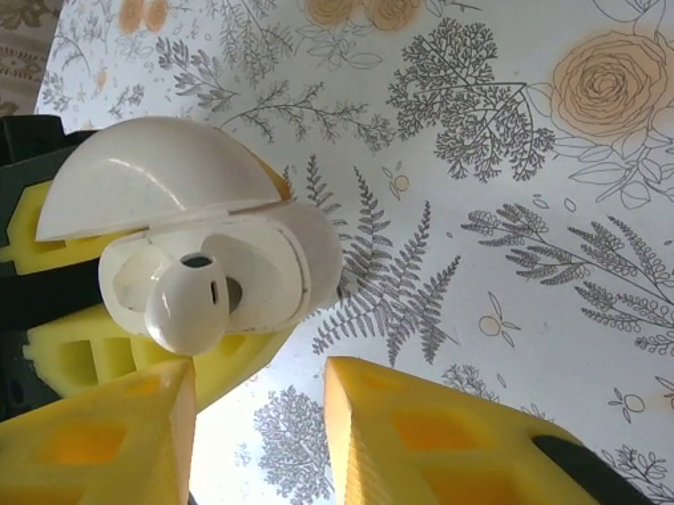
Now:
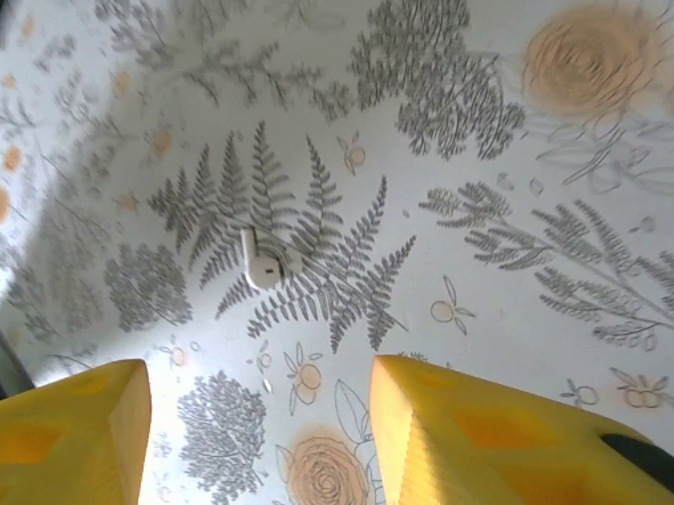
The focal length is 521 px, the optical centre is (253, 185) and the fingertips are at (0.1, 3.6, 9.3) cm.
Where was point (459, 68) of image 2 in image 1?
[489, 97]
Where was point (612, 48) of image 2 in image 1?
[633, 70]
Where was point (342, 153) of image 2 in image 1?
[387, 181]
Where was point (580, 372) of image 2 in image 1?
[625, 381]
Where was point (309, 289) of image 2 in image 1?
[365, 307]
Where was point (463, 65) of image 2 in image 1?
[493, 94]
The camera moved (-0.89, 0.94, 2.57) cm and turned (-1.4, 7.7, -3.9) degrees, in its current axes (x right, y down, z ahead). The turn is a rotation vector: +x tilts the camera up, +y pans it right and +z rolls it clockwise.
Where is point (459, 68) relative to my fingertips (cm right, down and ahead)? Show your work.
Match in image 1: (489, 97)
Lens distortion: small
Without the rotation = (489, 97) rotated by (1.4, -7.7, 3.9) degrees = (415, 102)
Shift in x = 415 - 459 = -44 px
Pixels from centre = 415 - 253 = 162 px
Depth = (focal length * move right - pixels from centre * move ahead) / shift = (521 * (-0.89) - 162 * 2.57) / (-44) = (-463.69 - 416.34) / (-44) = -880.03 / (-44) = 20.0 cm
Right of the camera = (x - centre x) * depth / focal length = (459 - 253) * 20.0 / 521 = 7.9 cm
Down from the camera = (y - centre y) * depth / focal length = (68 - 185) * 20.0 / 521 = -4.5 cm
From the fingertips = (right, down, depth) - fingertips = (7.9, -4.5, 20.0) - (0.1, 3.6, 9.3) = (7.8, -8.1, 10.7) cm
Would the fingertips close on that exact spot? no
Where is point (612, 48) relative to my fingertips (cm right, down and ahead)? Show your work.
Match in image 1: (633, 70)
Lens distortion: small
Without the rotation = (633, 70) rotated by (1.4, -7.7, 3.9) degrees = (543, 89)
Shift in x = 543 - 612 = -69 px
Pixels from centre = 543 - 253 = 290 px
Depth = (focal length * move right - pixels from centre * move ahead) / shift = (521 * (-0.89) - 290 * 2.57) / (-69) = (-463.69 - 745.3) / (-69) = -1208.99 / (-69) = 17.5 cm
Right of the camera ~ 12.2 cm
Down from the camera ~ -4.7 cm
From the fingertips = (right, down, depth) - fingertips = (12.2, -4.7, 17.5) - (0.1, 3.6, 9.3) = (12.1, -8.3, 8.2) cm
Would the fingertips close on that exact spot? no
